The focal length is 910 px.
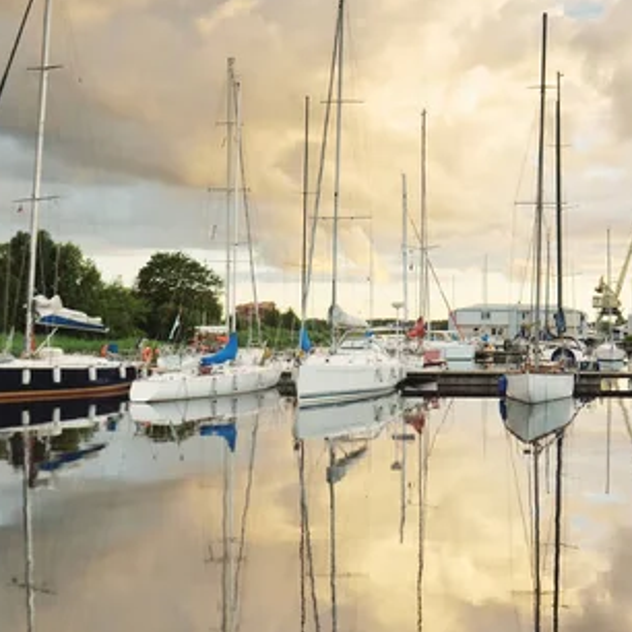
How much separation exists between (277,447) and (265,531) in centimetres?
1221

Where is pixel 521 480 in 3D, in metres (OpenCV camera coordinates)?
(5.19, 4.16, 22.49)

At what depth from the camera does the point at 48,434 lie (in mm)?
32036

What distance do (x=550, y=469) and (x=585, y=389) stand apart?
3156 centimetres

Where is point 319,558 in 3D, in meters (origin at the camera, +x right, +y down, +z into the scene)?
(0.07, 4.00, 14.93)

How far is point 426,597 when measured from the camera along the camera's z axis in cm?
1271

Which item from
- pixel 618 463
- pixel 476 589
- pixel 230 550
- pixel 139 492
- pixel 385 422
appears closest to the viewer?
pixel 476 589

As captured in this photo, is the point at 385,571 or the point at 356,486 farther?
the point at 356,486

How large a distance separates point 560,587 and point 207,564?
5.49 meters

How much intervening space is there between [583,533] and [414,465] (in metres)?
8.95

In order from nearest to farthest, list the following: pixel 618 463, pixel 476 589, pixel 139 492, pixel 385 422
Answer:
pixel 476 589 < pixel 139 492 < pixel 618 463 < pixel 385 422

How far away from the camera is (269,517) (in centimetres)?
1807

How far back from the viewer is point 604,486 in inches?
839

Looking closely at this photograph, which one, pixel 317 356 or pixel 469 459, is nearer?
pixel 469 459

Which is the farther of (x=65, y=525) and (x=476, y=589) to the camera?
(x=65, y=525)

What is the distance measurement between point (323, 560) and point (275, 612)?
284 centimetres

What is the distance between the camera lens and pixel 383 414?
4035 centimetres

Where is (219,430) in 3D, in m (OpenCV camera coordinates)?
(-3.51, 4.27, 33.97)

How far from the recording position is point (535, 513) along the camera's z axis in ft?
60.2

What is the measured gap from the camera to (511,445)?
29.5 m

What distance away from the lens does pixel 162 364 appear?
164 feet

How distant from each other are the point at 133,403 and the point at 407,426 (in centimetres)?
1498

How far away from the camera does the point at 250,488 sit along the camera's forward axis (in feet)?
70.2
